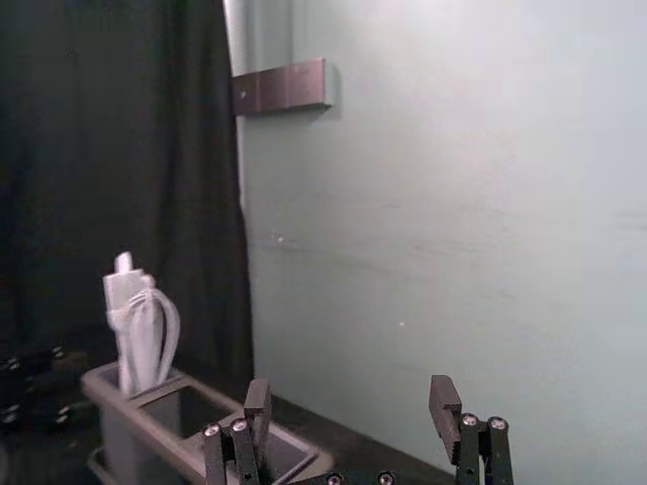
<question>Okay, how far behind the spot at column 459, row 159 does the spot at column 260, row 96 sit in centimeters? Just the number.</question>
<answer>19.3</answer>
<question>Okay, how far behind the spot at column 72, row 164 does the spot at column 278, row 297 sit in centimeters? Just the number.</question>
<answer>20.2</answer>
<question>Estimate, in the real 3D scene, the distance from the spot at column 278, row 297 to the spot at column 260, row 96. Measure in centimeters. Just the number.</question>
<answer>47.1</answer>
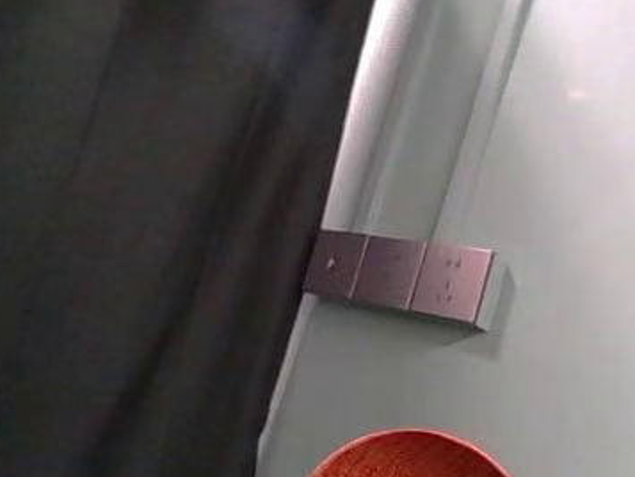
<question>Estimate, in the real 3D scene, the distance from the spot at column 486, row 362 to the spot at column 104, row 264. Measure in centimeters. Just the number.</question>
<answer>44.8</answer>
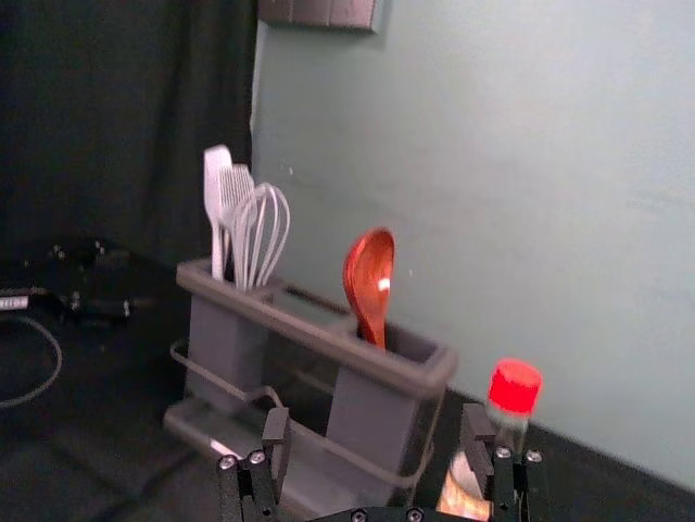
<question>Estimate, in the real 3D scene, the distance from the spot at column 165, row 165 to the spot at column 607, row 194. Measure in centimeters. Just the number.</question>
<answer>83.4</answer>
